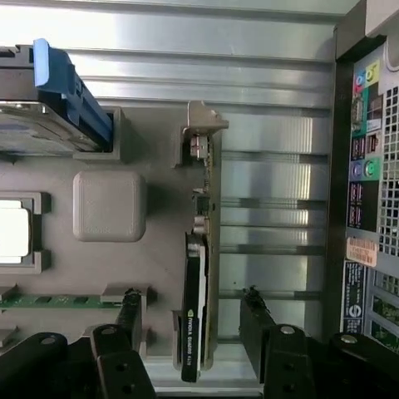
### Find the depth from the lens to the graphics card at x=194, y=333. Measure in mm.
around 200 mm

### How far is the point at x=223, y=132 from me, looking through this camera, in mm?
around 280 mm

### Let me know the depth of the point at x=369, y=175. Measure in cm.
around 24.8 cm

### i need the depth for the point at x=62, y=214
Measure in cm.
around 26.2 cm

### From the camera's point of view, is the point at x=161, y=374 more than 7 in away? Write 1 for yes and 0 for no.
1

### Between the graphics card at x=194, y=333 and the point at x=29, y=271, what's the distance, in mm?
around 143 mm

